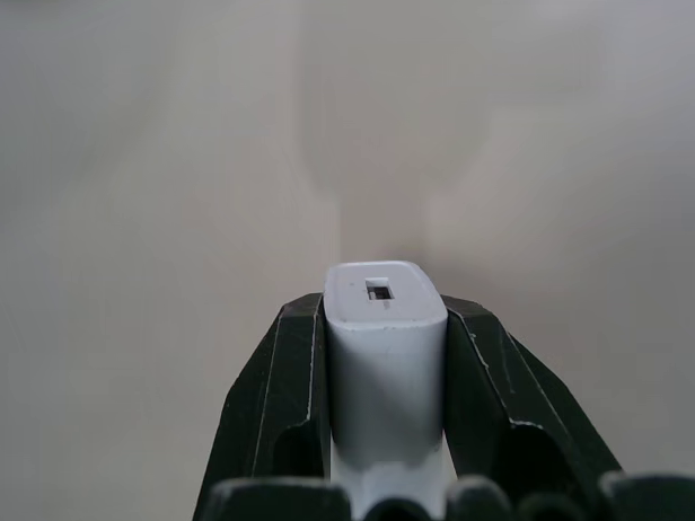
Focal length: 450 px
Q1. Please report the distance between the lens and the white charger at pixel 385,329. [centimeters] Leave out the unit.
A1. 8

Q2. Taking depth into account, what's the distance between the white charger at pixel 385,329 and the surface at 538,430 in centimeters? Leave out the unit.
A2. 3

Q3. Tell me the distance from the viewpoint to the surface at 566,425. [centimeters] Leave out the unit.
A3. 6

Q4. What distance separates the surface at 538,430 from the camera in centimeters? Leave out the unit.
A4. 6

Q5. Pick the nearer of the surface at 334,376 and the surface at 387,160.
A5. surface at 334,376

